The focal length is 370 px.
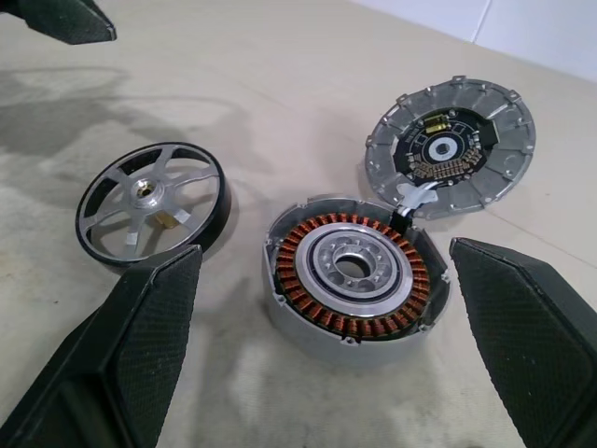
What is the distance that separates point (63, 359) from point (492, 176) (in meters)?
0.18

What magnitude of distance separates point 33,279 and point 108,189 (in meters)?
0.06

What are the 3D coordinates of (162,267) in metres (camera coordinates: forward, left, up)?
(0.080, 0.029, -0.009)

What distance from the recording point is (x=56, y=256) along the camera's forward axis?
20.2 centimetres

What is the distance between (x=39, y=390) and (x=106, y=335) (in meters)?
0.01

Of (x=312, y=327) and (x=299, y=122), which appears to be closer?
(x=312, y=327)

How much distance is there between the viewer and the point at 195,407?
0.15m

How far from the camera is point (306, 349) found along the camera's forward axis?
0.551 feet

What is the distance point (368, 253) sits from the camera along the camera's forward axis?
0.590 ft

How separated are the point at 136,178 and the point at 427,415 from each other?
0.19 metres

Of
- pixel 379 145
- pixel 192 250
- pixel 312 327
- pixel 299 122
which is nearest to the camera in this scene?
pixel 192 250

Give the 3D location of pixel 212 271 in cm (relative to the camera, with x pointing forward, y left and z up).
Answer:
(19.8, 4.4, -2.5)

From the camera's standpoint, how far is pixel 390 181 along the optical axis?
0.662ft

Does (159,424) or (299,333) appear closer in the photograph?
(159,424)

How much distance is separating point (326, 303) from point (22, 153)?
0.808 ft

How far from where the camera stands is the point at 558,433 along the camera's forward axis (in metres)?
0.06

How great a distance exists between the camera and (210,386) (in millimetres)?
159

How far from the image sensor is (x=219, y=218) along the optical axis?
200 millimetres

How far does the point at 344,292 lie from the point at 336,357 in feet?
0.09

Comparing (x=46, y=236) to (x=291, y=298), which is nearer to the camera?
(x=291, y=298)

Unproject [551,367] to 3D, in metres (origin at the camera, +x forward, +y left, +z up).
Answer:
(0.062, -0.044, -0.025)

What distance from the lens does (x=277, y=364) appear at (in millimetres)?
167

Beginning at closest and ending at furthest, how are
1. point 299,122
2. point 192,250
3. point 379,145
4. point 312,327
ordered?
point 192,250
point 312,327
point 379,145
point 299,122
